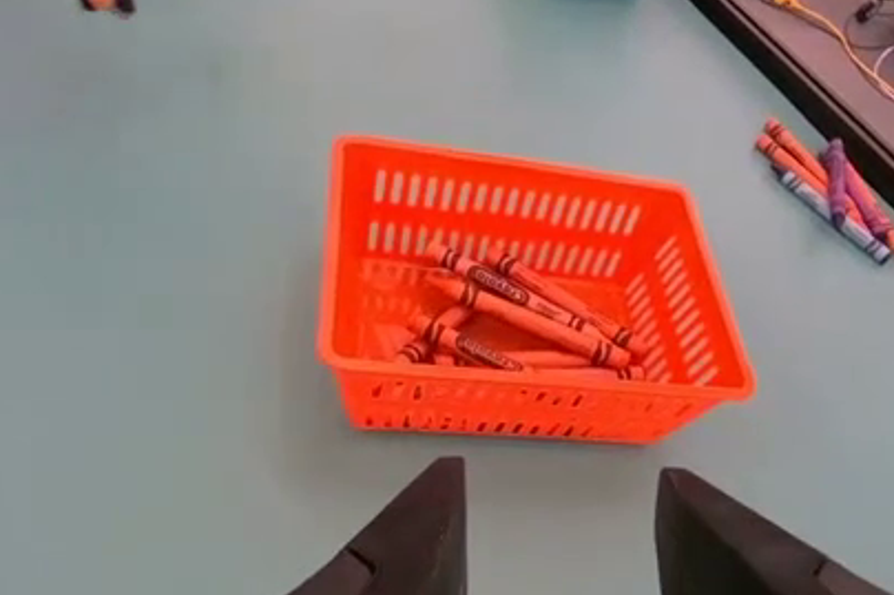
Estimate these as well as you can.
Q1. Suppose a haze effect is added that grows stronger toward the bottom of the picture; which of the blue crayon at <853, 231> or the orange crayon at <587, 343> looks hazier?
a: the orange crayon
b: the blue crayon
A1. a

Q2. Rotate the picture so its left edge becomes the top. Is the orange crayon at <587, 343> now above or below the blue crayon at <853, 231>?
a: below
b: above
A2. b

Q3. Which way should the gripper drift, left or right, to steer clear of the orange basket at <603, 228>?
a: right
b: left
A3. b

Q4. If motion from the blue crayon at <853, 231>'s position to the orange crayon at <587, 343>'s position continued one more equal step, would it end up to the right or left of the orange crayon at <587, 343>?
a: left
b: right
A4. a

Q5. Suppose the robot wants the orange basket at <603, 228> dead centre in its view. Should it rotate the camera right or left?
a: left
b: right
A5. b

